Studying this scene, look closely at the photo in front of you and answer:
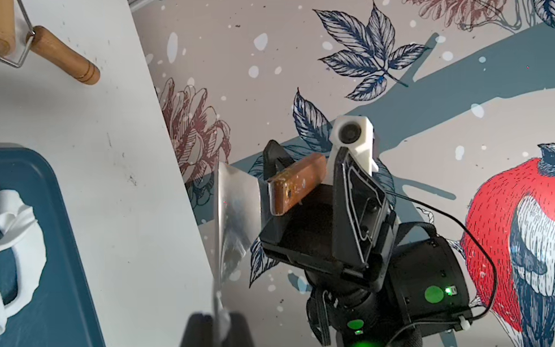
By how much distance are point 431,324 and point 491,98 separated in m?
0.478

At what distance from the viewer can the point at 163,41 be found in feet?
2.670

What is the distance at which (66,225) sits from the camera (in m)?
0.375

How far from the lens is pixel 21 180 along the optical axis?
13.47 inches

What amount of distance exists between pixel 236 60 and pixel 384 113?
0.313 meters

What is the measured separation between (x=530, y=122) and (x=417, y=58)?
0.206 meters

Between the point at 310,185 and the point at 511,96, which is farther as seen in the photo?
the point at 511,96

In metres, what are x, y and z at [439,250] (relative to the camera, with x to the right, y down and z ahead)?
(0.141, 0.060, 0.378)

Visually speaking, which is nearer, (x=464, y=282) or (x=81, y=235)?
(x=464, y=282)

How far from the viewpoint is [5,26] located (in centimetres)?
32.7

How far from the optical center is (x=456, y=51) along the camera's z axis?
2.365 feet

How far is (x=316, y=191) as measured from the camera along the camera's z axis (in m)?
0.329

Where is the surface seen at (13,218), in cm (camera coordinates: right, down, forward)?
(-22.6, 3.7, 30.6)

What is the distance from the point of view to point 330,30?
2.472ft

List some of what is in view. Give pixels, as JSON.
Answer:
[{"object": "scraper", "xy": [238, 215]}]

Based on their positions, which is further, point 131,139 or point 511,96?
point 511,96

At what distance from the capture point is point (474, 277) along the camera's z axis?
0.740 meters

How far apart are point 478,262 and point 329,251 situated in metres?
0.532
